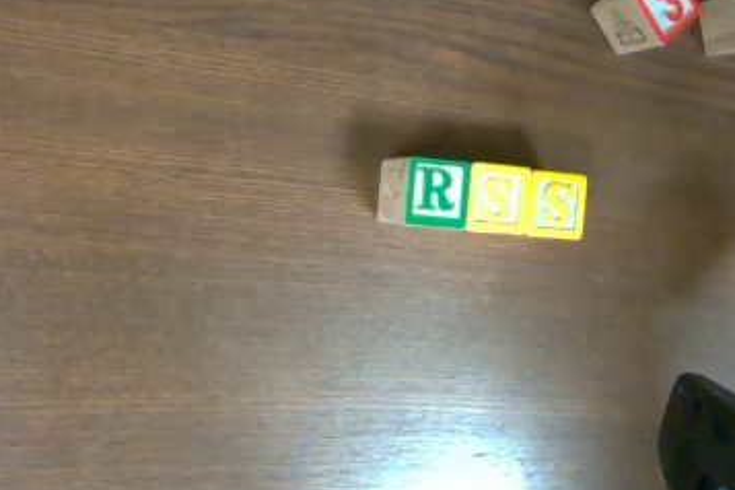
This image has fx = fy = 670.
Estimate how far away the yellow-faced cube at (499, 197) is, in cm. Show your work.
Physical size ≈ 3.0 cm
Edge pixels: (498, 234), (501, 166)
Apparent size = √((501 − 498)² + (234 − 166)²) = 68 px
Depth = focal length × physical size ÷ apparent size = 670 × 3.0 ÷ 68 = 29.6 cm
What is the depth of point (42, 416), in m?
0.282
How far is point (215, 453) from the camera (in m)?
0.302
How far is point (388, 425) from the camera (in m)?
0.323
